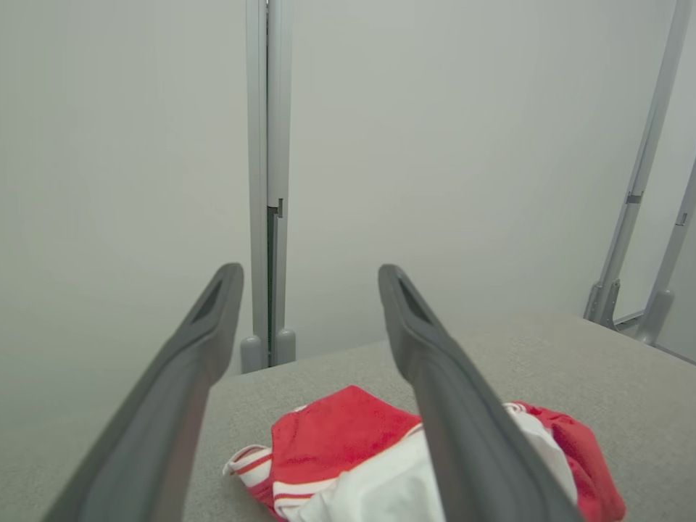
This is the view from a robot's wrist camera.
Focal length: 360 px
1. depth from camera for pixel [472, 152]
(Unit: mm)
About 754mm from the camera.
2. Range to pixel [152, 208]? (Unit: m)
Somewhere near 0.508m.
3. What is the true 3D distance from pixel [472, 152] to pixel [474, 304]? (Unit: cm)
It's about 37.6cm.
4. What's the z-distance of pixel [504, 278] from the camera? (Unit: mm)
933mm.
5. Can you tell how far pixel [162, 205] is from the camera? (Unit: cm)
Its depth is about 51.3cm.
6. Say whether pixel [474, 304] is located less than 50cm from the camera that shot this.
Nope.
